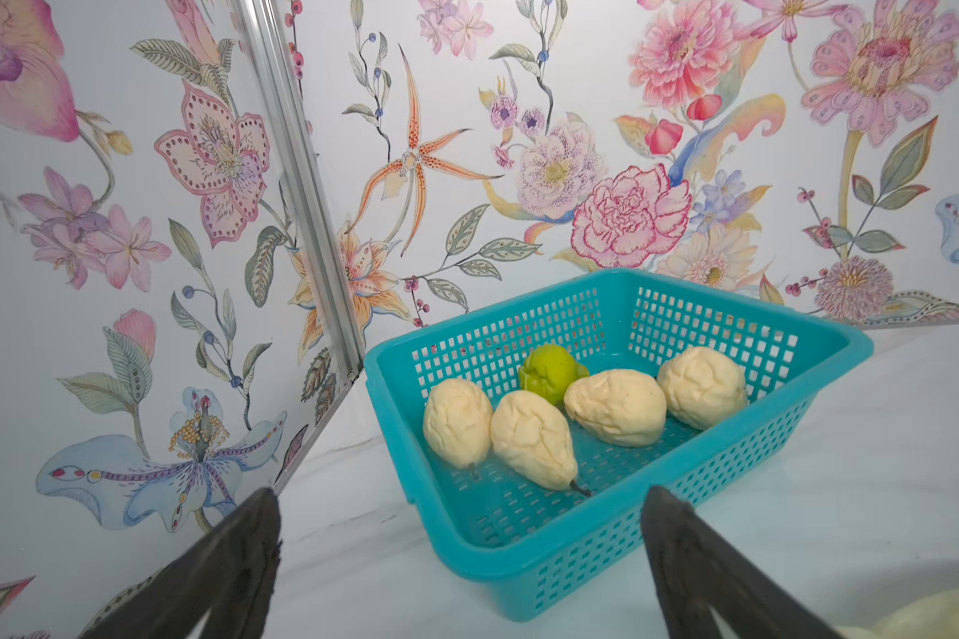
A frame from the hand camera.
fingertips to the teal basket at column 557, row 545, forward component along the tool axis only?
43 mm
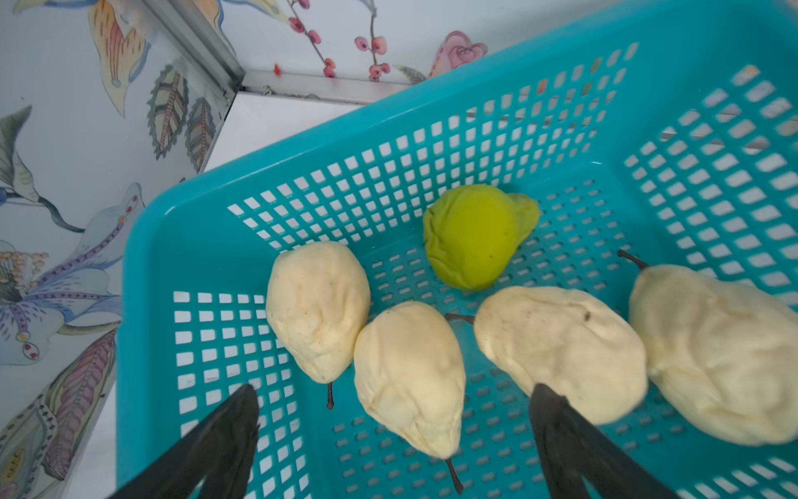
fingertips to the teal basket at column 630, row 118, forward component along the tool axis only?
139 mm
